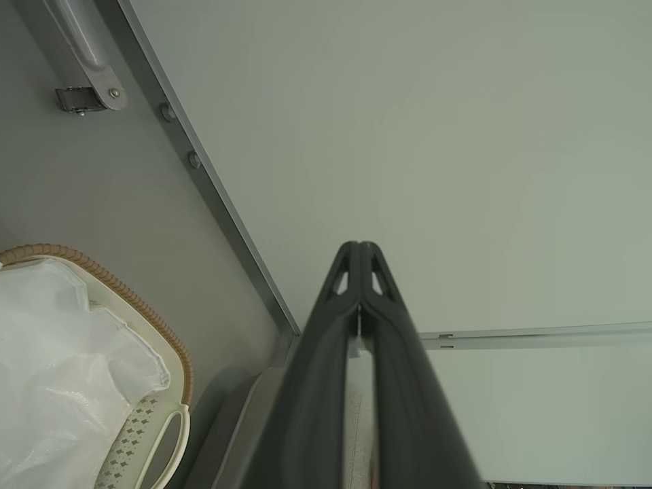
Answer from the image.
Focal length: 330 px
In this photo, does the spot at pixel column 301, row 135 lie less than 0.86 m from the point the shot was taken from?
yes

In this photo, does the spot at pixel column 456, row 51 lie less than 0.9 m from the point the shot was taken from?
yes

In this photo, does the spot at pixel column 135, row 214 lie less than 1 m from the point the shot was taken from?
yes

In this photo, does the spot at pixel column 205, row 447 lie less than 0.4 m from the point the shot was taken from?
no

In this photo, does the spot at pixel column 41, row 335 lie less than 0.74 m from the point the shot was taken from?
yes

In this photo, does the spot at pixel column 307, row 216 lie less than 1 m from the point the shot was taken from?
yes

